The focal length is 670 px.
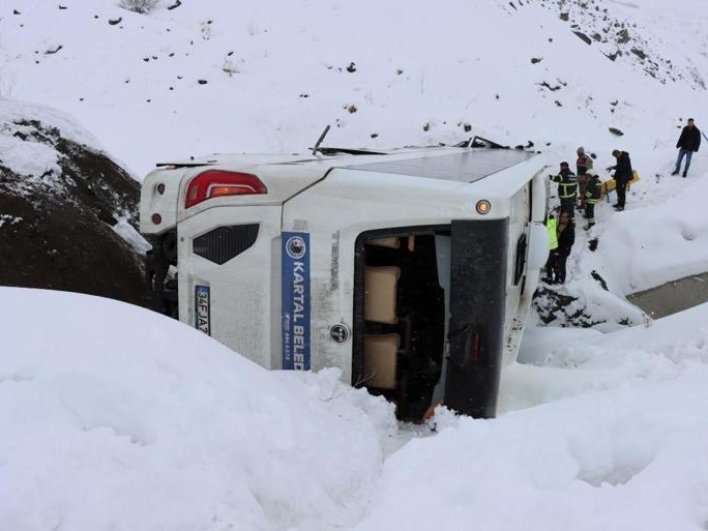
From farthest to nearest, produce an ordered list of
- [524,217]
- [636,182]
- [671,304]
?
[636,182] > [671,304] > [524,217]

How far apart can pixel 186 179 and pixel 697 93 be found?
2716 centimetres

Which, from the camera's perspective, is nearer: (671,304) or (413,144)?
(671,304)

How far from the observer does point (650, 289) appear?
26.9 feet

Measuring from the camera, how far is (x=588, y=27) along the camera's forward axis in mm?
25577

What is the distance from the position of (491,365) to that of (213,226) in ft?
5.85

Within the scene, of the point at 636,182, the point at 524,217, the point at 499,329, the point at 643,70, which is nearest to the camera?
the point at 499,329

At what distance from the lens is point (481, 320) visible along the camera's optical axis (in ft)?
11.8

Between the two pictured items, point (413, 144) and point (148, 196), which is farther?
point (413, 144)

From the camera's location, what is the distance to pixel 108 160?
681 centimetres

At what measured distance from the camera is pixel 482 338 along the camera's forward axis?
11.9 ft

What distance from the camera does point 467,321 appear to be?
3618 mm

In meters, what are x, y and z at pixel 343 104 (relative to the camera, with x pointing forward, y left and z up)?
(15.61, 0.25, 3.77)

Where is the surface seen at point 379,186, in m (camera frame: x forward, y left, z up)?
(3.63, -0.14, 0.43)

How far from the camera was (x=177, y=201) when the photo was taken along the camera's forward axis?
13.3 feet

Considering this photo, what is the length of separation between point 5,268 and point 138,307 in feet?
7.49

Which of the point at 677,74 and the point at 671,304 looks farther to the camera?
the point at 677,74

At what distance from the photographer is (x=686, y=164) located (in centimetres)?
1245

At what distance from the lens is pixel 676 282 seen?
7.96 meters

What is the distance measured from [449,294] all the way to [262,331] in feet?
3.60

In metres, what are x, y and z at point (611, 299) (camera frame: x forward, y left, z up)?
(7.80, -3.00, -0.40)

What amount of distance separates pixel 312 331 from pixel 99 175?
3.72m

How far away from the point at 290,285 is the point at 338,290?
284 millimetres
